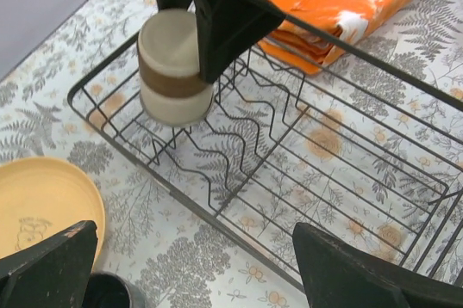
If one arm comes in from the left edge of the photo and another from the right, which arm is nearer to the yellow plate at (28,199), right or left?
left
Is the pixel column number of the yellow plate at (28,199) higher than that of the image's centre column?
no
